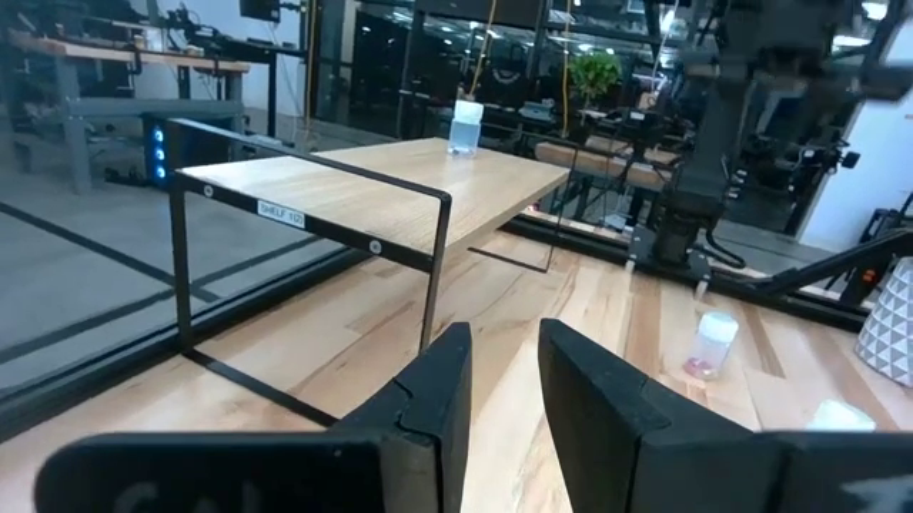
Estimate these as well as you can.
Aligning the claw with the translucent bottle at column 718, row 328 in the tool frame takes 24cm right and 16cm down.
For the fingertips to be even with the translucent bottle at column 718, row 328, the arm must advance 30cm.
